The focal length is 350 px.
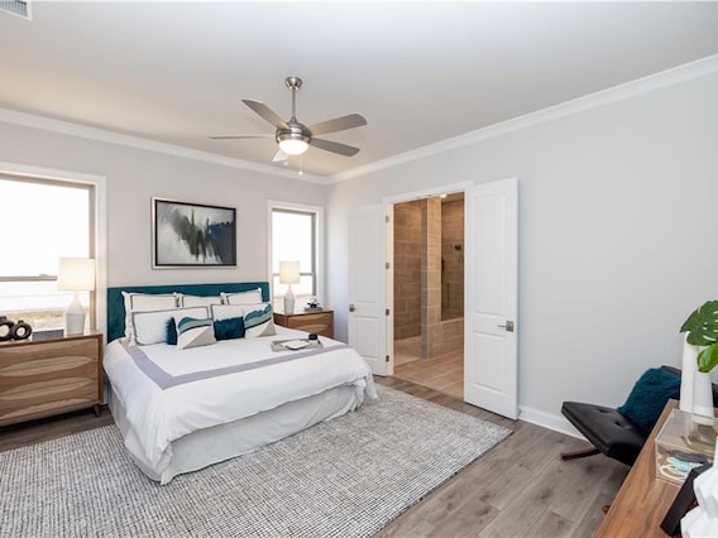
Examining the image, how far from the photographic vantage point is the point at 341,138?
380 centimetres

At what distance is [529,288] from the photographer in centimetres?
345

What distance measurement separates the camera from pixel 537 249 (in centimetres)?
338

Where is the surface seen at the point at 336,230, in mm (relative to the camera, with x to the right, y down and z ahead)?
(-352, -595, 5480)

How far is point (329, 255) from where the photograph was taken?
18.4 ft

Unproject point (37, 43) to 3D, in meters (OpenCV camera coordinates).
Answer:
(-2.05, -1.43, 2.19)

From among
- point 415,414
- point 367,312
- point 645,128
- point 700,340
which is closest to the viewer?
point 700,340

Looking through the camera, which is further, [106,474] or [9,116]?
[9,116]

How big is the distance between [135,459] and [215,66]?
9.21 feet

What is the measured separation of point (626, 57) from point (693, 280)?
163 centimetres

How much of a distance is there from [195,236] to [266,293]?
46.5 inches

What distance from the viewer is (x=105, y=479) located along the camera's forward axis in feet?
7.70

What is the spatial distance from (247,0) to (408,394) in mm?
3779

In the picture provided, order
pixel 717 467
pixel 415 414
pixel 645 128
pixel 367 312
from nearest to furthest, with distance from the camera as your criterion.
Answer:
pixel 717 467 < pixel 645 128 < pixel 415 414 < pixel 367 312

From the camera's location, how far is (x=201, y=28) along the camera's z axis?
2.07 m

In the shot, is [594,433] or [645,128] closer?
[594,433]

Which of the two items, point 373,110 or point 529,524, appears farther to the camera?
point 373,110

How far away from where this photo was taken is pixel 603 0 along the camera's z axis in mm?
1923

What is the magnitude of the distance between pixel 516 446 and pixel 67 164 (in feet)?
16.1

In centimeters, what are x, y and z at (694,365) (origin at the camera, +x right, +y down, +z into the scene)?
(163, 47, 178)

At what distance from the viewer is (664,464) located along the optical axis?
1417 millimetres

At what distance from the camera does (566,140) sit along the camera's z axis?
10.4 feet

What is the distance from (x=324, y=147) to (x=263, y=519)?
2543mm
